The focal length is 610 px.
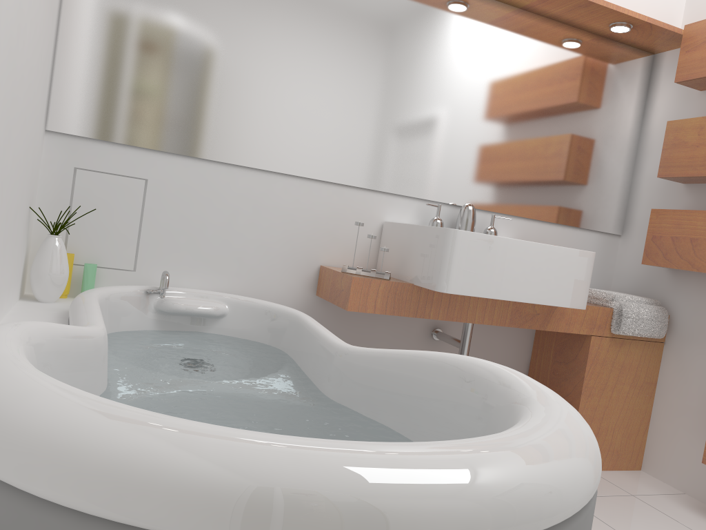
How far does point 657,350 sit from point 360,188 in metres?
1.50

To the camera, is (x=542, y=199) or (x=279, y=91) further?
(x=542, y=199)

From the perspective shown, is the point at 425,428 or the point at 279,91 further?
the point at 279,91

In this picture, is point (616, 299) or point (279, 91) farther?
point (616, 299)

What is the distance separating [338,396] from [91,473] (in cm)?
101

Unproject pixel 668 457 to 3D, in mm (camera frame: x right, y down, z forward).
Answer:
(1354, 827, 2624)

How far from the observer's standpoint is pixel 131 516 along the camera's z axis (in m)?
0.54

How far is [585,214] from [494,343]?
759 millimetres

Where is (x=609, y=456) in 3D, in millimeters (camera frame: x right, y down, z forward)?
(1116, 834, 2664)

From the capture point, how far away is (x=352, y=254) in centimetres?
251

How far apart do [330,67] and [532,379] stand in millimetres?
1660

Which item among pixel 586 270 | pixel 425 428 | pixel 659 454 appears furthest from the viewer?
pixel 659 454

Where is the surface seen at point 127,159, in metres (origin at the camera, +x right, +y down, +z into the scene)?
(-0.79, -0.37, 2.15)

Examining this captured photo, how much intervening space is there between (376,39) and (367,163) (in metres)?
0.49

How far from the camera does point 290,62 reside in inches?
91.3

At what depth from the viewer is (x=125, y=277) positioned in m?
2.19

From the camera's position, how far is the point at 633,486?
2.53 m

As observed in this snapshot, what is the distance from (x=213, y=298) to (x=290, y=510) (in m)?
1.72

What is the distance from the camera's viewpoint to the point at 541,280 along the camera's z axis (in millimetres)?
2194

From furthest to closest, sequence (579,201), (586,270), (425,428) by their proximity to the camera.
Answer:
(579,201)
(586,270)
(425,428)

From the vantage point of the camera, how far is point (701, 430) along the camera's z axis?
98.4 inches

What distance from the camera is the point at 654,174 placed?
2871mm

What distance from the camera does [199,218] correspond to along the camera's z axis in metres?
2.27
